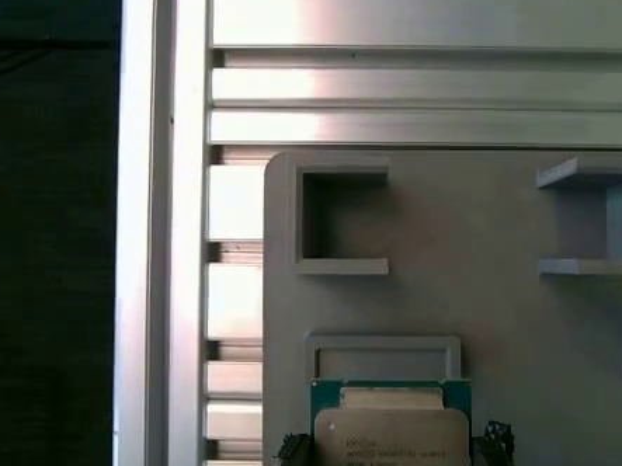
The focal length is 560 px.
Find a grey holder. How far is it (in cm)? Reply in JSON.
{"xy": [614, 201], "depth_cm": 21.0}
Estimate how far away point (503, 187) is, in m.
0.219
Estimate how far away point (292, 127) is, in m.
0.228
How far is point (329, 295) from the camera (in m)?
0.219
